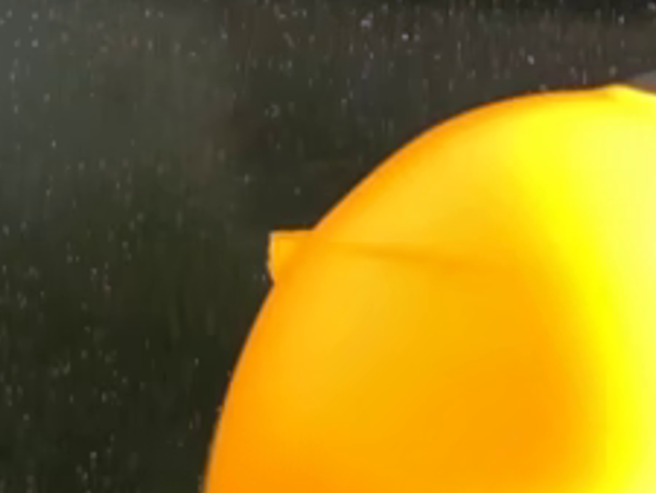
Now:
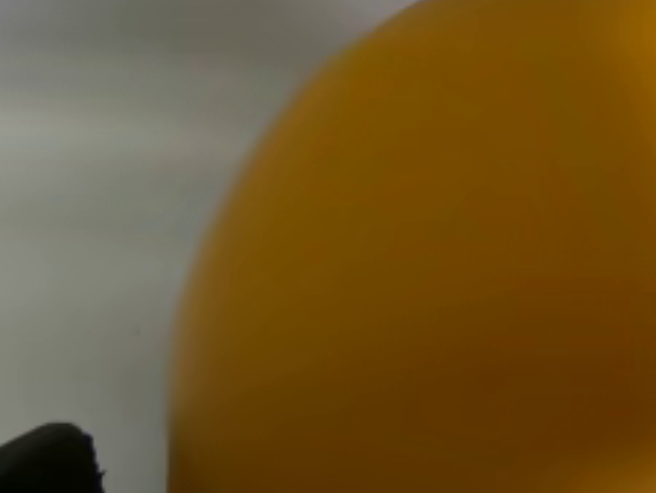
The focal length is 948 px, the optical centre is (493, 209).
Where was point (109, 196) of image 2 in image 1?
out of view
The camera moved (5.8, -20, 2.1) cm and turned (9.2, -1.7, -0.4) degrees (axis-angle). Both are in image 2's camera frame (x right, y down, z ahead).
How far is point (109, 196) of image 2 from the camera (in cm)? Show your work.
Same point in image 1: out of view, so can't triangulate
Depth ~ 21.6 cm
